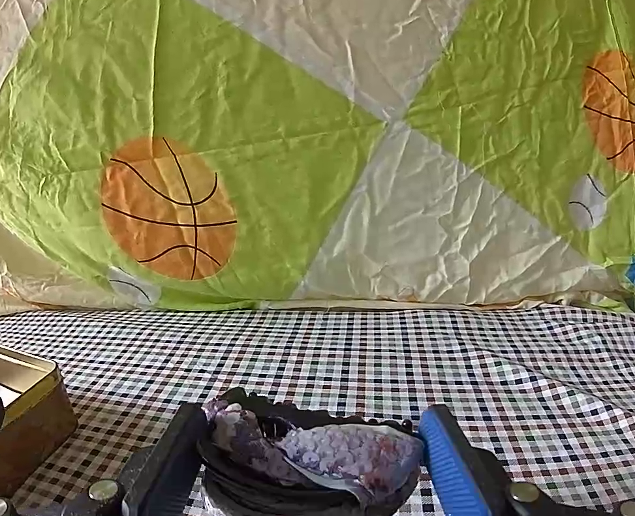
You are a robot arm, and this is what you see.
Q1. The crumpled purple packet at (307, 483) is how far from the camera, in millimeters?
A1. Roughly 92 mm

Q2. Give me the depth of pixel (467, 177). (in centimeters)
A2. Roughly 39.7 cm

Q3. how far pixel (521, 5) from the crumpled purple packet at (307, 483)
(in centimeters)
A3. Roughly 49.4 cm

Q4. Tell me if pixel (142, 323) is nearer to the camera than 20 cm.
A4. No

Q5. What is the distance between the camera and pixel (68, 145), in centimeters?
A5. Roughly 37.5 cm

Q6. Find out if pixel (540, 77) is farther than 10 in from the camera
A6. Yes

